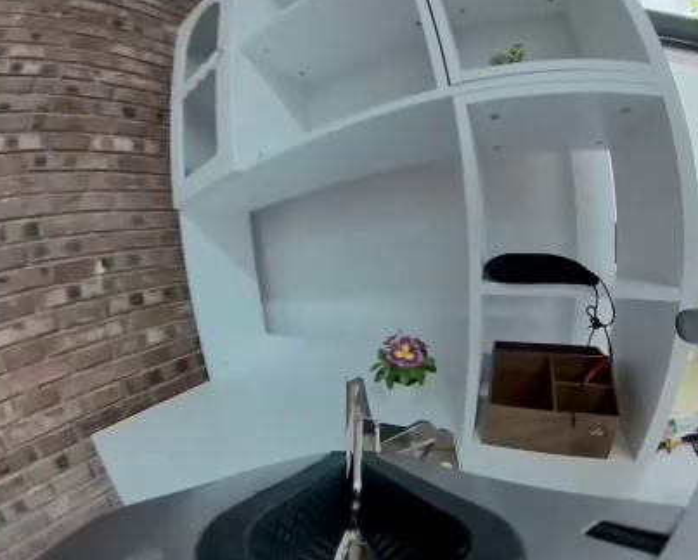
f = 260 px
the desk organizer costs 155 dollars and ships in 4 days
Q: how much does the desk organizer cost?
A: 155 dollars
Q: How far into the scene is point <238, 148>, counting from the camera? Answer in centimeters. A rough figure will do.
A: ~49 centimeters
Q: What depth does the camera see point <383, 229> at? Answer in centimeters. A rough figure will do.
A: ~70 centimeters
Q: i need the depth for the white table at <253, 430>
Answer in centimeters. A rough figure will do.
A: ~42 centimeters
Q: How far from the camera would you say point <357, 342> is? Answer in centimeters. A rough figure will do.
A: ~76 centimeters
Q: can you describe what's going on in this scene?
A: a wide-angle view looks over a white desk with built-in shelves next to a brick wall. there's a small potted flower on the desk, a brown compartment box on the right, and a black pouch with a cord on the shelf above it. part of the gripper shows at the bottom of the frame.
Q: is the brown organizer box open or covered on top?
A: open on top
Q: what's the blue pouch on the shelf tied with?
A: the pouch on the shelf is actually black, and it has a dark cord hanging off it.
